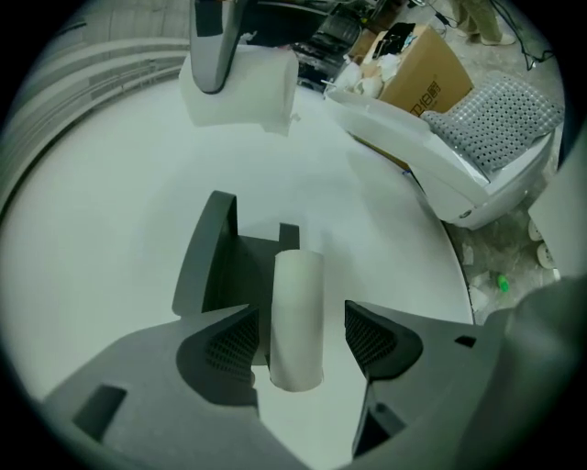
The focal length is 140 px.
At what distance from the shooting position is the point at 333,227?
257mm

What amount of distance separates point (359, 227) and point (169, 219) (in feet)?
1.136

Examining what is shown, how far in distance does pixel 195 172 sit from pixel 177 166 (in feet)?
0.169

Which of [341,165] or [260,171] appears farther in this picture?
[341,165]

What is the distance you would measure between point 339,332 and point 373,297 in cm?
8.7

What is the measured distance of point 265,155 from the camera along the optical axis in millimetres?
297

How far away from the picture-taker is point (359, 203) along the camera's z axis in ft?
1.004

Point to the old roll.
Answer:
(295, 294)

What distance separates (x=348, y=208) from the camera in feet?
0.950

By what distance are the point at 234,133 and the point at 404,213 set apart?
531mm

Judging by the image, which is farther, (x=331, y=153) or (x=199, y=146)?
(x=331, y=153)

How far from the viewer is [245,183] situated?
24.7cm

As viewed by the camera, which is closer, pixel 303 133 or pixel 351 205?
pixel 351 205

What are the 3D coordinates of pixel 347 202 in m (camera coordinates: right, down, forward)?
(0.114, -0.072, 0.296)

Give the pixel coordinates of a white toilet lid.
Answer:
(413, 147)

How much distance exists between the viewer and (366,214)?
0.297 meters

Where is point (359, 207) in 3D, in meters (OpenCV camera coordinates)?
(0.145, -0.061, 0.299)

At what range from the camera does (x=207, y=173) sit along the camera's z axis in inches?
9.11

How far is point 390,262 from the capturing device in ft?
0.834
